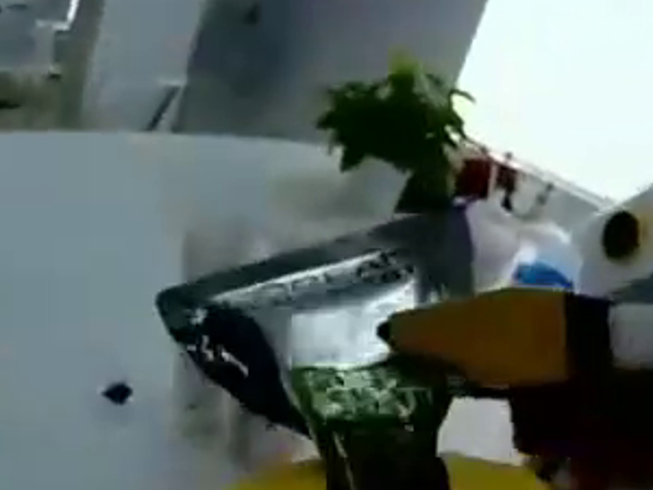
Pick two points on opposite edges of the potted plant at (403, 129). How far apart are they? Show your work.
Actual size ≈ 33.7 cm
Endpoints: (335, 86), (453, 162)
Size in pixels = sqrt((453 - 335)^2 + (162 - 86)^2) = 140 px
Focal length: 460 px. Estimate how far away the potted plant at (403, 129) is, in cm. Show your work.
Depth = focal length * actual size / size in pixels = 460 * 33.7 / 140 = 110.7 cm
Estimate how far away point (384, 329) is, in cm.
13.4
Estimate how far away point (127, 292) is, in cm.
48.5
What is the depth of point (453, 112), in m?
1.036
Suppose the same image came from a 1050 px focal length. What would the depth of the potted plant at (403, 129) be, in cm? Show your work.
Depth = focal length * actual size / size in pixels = 1050 * 33.7 / 140 = 252.8 cm
